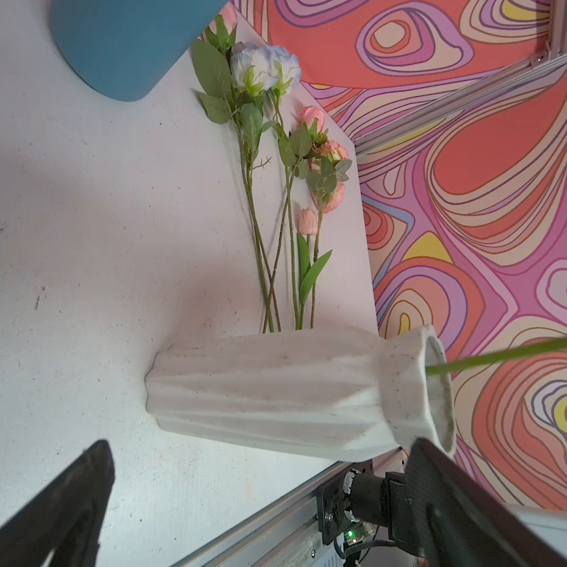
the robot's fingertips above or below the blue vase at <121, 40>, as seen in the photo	below
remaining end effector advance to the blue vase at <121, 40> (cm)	25.3
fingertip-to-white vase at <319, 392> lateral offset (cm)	right by 3.4
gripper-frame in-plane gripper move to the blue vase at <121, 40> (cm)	left by 11.4; up by 13.4
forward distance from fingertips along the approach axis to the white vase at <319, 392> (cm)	7.2
